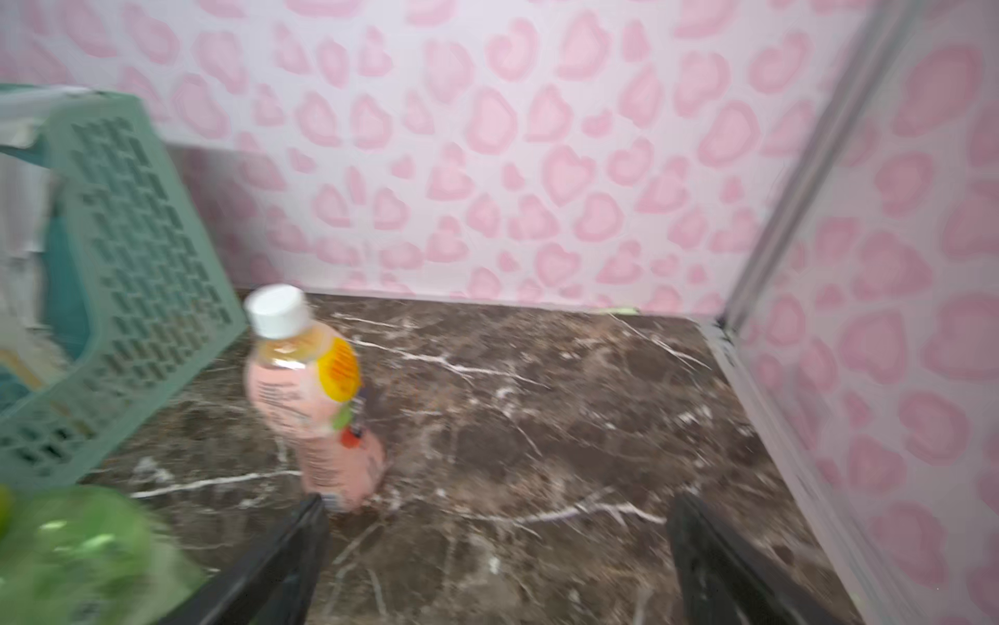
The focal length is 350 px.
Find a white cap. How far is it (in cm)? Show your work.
Pixel: (276, 304)
Edge pixels: (268, 285), (287, 337)
Size in pixels = sqrt((287 - 268)**2 + (337 - 285)**2) = 55 px
Real size ~ 3.5 cm
Depth = focal length * real size / size in pixels = 350 * 3.5 / 55 = 22.3 cm
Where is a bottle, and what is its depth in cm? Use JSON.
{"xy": [303, 372], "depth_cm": 22.3}
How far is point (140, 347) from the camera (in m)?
0.37
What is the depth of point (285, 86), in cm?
44.6
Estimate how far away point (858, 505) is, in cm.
38.0
